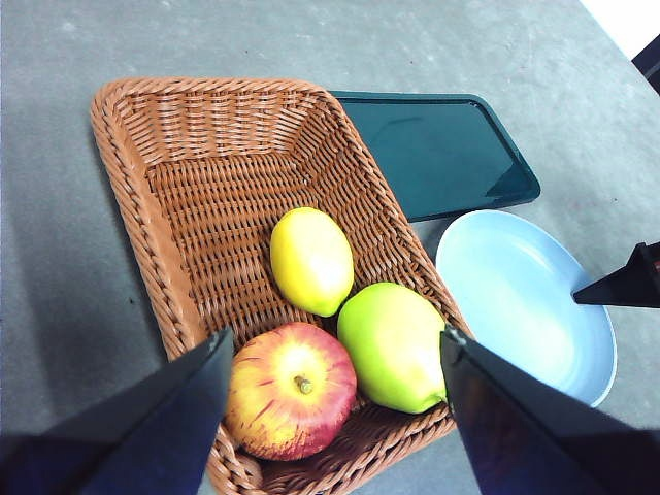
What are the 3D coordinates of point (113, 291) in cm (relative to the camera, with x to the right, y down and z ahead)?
(-14.8, 2.9, 31.1)

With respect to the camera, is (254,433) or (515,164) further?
(515,164)

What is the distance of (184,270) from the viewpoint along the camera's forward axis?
320 mm

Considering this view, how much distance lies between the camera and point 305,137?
1.345 ft

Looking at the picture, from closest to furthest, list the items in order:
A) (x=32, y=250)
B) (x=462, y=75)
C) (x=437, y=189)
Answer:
1. (x=32, y=250)
2. (x=437, y=189)
3. (x=462, y=75)

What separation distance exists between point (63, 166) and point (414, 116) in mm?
356

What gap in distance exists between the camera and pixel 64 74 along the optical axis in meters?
0.383

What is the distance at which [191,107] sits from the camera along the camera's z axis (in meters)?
0.353

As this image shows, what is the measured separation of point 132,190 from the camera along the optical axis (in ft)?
0.929

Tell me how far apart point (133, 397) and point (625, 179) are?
74.9 centimetres

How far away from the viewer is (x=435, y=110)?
1.823 ft

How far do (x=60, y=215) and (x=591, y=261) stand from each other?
528mm

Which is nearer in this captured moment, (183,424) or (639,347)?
(183,424)

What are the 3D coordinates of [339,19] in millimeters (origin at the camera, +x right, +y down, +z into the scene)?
(2, -286, 586)

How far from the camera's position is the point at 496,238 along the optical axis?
490 mm

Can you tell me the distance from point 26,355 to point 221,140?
0.205 m

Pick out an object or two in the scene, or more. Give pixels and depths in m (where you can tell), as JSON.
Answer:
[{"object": "lemon", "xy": [311, 260], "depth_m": 0.305}, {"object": "red apple", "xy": [291, 390]}, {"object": "yellow-green apple", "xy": [394, 347], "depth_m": 0.279}, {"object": "basket", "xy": [145, 206], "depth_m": 0.280}]

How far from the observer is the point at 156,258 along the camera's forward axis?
0.870ft
